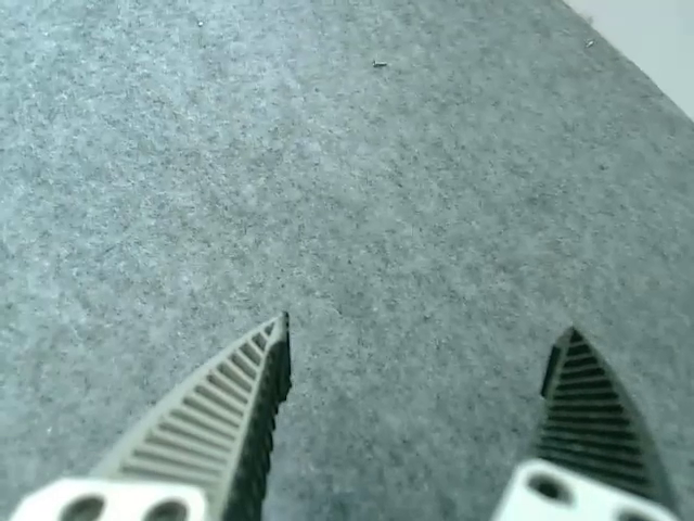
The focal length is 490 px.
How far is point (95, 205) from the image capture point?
0.677 ft

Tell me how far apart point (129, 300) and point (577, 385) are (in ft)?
0.527

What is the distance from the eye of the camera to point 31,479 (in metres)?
0.159

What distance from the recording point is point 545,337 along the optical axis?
23.5 centimetres

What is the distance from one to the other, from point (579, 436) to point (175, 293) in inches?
6.19

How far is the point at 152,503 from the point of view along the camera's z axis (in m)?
0.070

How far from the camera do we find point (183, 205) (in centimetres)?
21.6

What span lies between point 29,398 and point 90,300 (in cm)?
3.9

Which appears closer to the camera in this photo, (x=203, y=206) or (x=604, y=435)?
(x=604, y=435)

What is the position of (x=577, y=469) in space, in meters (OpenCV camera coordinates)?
(0.038, 0.034, 0.080)

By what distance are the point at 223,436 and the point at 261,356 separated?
23 mm

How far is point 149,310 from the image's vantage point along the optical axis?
0.194 m

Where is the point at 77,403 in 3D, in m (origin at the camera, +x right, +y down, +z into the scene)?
(-0.092, 0.051, 0.174)

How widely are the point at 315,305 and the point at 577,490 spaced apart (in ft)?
0.487

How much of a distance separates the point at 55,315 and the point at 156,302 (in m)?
0.035

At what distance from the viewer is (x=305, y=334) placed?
0.204 m

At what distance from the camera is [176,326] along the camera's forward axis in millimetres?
194

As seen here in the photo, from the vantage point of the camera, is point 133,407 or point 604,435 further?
point 133,407

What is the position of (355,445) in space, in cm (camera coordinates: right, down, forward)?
(0.6, 7.4, 19.4)

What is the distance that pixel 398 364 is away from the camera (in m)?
0.210
